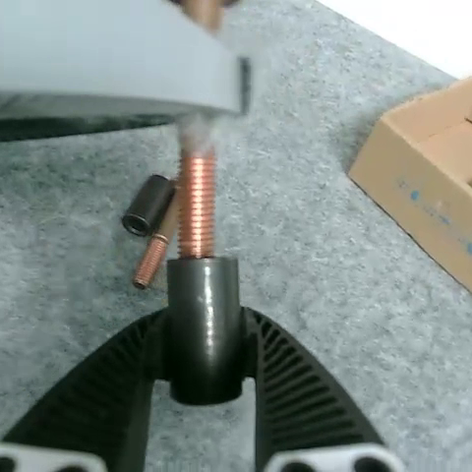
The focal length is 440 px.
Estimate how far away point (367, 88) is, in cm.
37.0
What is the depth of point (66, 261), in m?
0.22
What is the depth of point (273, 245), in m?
0.25
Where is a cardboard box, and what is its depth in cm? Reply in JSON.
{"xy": [439, 145], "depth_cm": 33.7}
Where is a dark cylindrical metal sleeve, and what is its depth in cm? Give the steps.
Pixel: (205, 319)
Edges: (204, 259), (204, 404)
Span in pixels = 404 − 259 = 145 px
Real span ≈ 3.5 cm
Depth = focal length × real span / span in pixels = 440 × 3.5 / 145 = 10.6 cm
